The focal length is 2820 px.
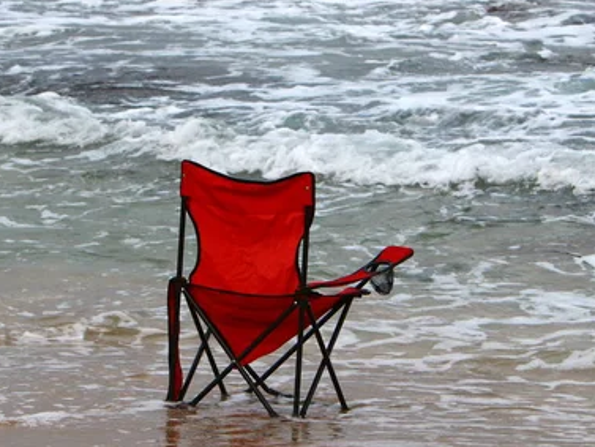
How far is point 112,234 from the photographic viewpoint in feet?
56.0

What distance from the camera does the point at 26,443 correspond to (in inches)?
384

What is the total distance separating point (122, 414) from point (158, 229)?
677 centimetres

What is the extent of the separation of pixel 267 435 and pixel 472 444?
2.52ft

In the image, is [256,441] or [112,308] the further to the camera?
[112,308]

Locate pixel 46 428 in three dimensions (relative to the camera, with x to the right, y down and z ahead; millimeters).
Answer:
(-903, 738, 10148)

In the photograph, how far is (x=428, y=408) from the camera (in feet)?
35.4

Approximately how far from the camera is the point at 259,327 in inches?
410

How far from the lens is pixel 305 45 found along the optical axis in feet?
100

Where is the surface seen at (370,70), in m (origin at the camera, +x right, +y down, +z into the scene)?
(0.71, -1.49, 27.55)

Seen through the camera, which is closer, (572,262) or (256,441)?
(256,441)

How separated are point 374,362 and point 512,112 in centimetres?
1126

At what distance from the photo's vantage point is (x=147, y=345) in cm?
1275

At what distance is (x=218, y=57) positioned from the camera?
29550 millimetres

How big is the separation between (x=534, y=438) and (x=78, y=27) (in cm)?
2445

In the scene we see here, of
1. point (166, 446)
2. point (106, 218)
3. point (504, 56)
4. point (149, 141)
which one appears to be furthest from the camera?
point (504, 56)

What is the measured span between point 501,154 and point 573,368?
863 cm

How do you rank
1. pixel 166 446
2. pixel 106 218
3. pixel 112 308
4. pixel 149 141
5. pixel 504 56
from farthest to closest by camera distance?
pixel 504 56, pixel 149 141, pixel 106 218, pixel 112 308, pixel 166 446

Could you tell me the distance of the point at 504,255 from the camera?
15.8 m

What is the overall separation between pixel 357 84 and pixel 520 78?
151 centimetres

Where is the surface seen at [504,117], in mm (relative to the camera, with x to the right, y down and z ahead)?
(1672, -855, 22883)

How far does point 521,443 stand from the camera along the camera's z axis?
982 centimetres

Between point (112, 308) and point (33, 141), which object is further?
point (33, 141)
